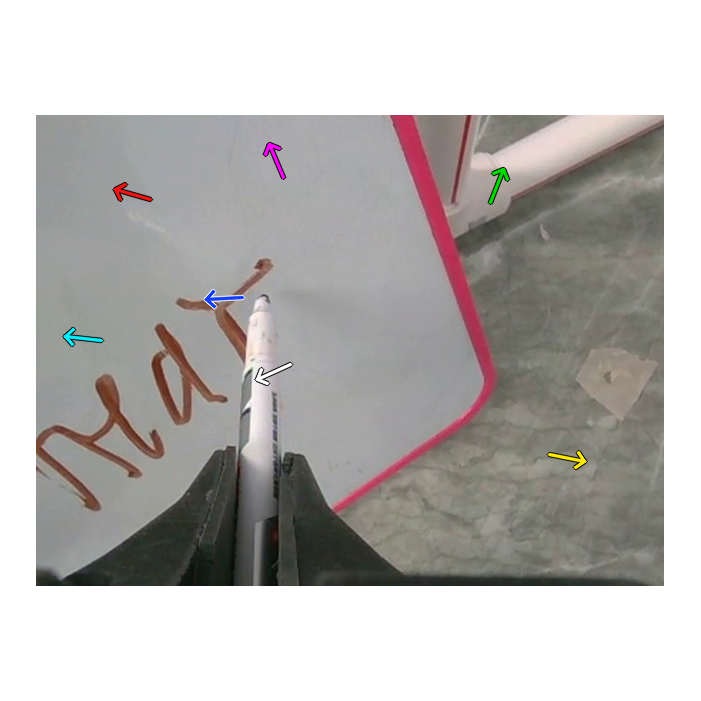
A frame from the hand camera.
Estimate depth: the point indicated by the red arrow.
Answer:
The point indicated by the red arrow sits about 0.150 m away.
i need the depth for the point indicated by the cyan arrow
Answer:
Close to 0.168 m.
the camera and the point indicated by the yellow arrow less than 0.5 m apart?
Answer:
Yes
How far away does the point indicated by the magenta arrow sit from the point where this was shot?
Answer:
It's 0.163 m away.
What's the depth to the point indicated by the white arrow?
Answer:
Approximately 0.154 m.
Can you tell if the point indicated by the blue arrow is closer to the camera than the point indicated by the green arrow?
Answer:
Yes
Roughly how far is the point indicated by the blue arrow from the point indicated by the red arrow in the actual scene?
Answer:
Close to 0.045 m.
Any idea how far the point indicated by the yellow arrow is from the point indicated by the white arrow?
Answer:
Close to 0.220 m.
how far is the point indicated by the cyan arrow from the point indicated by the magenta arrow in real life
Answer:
Around 0.077 m.
